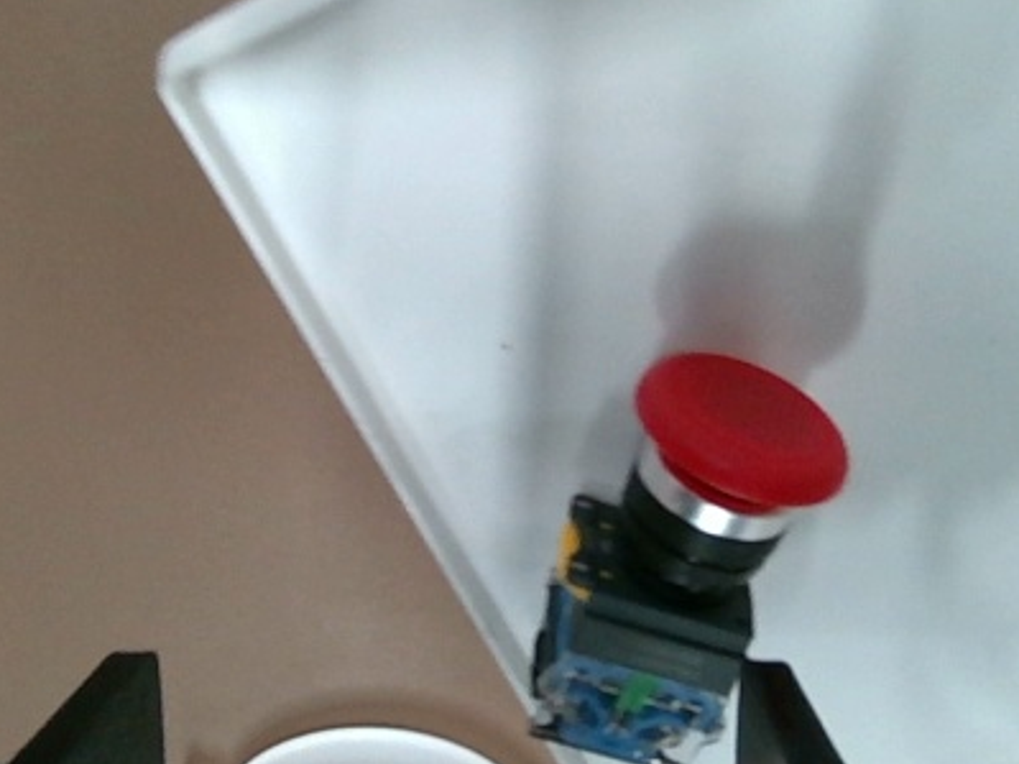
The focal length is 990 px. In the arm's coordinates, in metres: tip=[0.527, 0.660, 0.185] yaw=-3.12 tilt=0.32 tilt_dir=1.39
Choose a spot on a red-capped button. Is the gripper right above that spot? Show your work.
Red-capped button: at (747, 440)
Where the gripper would land: (481, 520)
Offset right in the picture ≈ 0.049 m
Offset up in the picture ≈ 0.034 m
Picture right, in the arm's axes = (cos(yaw), sin(yaw)) = (cos(-3.12), sin(-3.12)) = (-1.000, -0.022)
Picture up, in the arm's axes = (-sin(yaw), cos(yaw)) = (0.022, -1.000)
Move = offset right * picture right + offset up * picture up = 0.049 * (-1.000, -0.022) + 0.034 * (0.022, -1.000) = (-0.048, -0.035) m
Target = tip + move = (0.527, 0.660) + (-0.048, -0.035) = (0.479, 0.625) m
Distance to move = sqrt((-0.048)^2 + (-0.035)^2) = 0.059 m
Lined up (within 0.02 m)? 0.059 >= 0.02, so no
